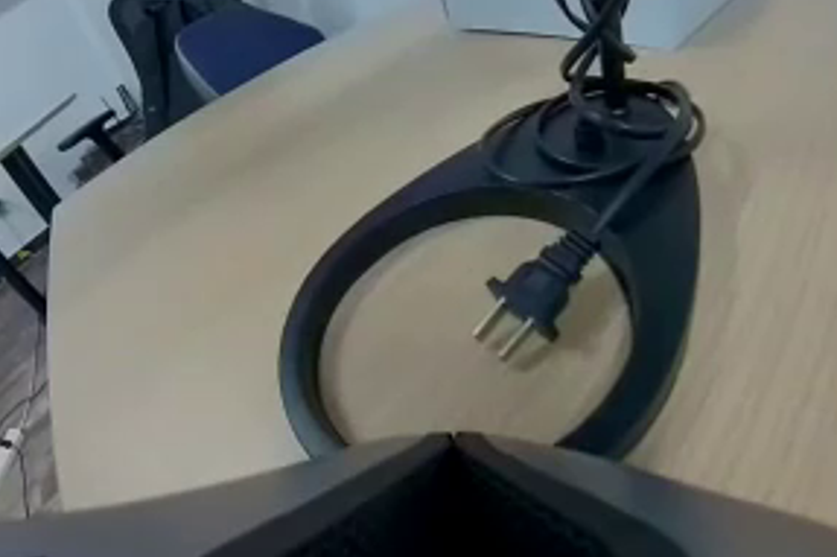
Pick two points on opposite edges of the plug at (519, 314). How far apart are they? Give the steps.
Actual size: about 4.2 cm
Edge pixels: (499, 360), (551, 245)
Size in pixels = sqrt((551 - 499)^2 + (360 - 245)^2) = 126 px
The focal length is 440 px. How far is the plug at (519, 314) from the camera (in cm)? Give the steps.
Distance from the camera = focal length * actual size / size in pixels = 440 * 4.2 / 126 = 14.7 cm
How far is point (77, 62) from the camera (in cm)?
201.5
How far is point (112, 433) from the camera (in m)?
0.16
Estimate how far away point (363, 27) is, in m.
0.57
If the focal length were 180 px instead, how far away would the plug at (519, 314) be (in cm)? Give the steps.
Distance from the camera = focal length * actual size / size in pixels = 180 * 4.2 / 126 = 6.0 cm
